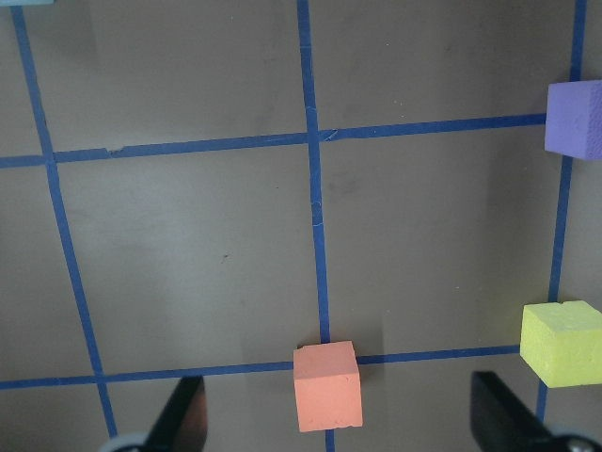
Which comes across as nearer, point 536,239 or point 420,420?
point 536,239

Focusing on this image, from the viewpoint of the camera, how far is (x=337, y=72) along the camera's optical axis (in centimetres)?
38.1

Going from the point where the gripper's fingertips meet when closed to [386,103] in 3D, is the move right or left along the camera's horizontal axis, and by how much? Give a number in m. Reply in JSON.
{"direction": "right", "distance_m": 0.062}

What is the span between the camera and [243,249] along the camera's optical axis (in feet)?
1.40

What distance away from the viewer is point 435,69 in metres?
0.38

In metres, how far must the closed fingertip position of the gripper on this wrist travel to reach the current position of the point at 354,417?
0.28

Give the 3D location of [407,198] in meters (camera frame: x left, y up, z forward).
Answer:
(-0.099, 0.026, 0.414)

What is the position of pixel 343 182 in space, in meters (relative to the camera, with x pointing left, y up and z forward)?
(-0.038, 0.041, 0.409)

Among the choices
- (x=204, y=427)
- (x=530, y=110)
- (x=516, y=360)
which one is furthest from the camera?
(x=516, y=360)

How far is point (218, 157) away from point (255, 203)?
0.05 m

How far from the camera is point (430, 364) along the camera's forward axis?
46.7 centimetres

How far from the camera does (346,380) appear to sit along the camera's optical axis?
15.81 inches

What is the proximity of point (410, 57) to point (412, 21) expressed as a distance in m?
0.03

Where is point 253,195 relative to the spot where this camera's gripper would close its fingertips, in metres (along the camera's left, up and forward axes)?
(0.058, 0.087, 0.252)

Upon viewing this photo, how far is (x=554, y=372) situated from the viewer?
1.319ft

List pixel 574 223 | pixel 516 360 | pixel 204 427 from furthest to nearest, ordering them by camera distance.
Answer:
pixel 516 360, pixel 574 223, pixel 204 427

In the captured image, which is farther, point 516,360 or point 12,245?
point 516,360

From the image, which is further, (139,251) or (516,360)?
(516,360)

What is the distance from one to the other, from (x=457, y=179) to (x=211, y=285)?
0.852 ft

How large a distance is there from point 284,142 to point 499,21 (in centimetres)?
21.0

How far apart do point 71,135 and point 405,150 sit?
11.97 inches

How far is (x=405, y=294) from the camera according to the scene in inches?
17.44

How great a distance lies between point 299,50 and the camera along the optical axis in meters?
0.38

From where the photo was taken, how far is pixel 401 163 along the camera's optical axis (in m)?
0.41

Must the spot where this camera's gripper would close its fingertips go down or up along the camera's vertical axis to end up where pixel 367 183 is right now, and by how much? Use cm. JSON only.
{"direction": "up", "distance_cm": 9.8}

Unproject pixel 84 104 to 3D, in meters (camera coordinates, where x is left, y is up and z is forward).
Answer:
(0.194, 0.107, 0.387)

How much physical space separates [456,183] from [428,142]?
0.157 feet
